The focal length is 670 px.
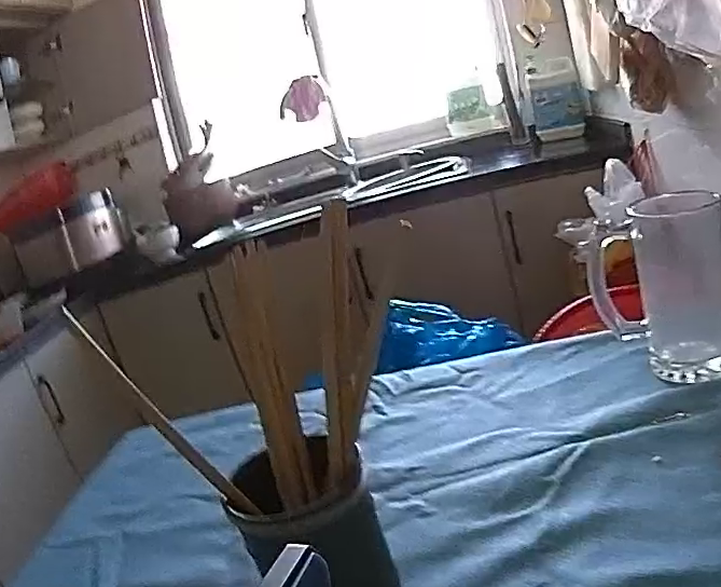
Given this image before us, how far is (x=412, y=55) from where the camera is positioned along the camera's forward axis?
6.747 feet

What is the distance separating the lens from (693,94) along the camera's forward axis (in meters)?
0.920

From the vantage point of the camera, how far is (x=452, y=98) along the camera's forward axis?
2.014 m

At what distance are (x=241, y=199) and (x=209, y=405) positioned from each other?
73.1 centimetres

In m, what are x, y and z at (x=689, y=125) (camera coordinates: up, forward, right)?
(0.292, 0.970, 0.521)

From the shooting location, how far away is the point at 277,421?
376 millimetres

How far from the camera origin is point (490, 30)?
197.7 centimetres

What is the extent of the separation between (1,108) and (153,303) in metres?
0.836

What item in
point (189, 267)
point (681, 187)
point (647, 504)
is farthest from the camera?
point (189, 267)

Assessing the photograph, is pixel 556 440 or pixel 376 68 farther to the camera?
pixel 376 68

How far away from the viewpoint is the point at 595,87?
158.9cm

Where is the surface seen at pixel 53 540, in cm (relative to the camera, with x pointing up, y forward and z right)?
(-21.9, 56.6, -31.3)

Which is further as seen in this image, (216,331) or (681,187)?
(216,331)

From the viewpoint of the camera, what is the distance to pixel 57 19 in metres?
2.071

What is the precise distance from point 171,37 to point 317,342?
1280 millimetres

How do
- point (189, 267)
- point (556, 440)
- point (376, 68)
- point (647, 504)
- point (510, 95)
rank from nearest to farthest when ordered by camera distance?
point (647, 504), point (556, 440), point (189, 267), point (510, 95), point (376, 68)

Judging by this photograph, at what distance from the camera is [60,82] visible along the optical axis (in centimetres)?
212.8

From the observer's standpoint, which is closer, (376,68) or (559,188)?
(559,188)

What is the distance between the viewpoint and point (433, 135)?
2095 mm

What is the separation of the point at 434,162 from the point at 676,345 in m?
1.397

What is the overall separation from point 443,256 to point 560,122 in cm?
60.9

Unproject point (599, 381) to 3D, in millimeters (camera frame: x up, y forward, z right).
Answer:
(-77, 553, 210)

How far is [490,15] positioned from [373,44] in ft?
1.264
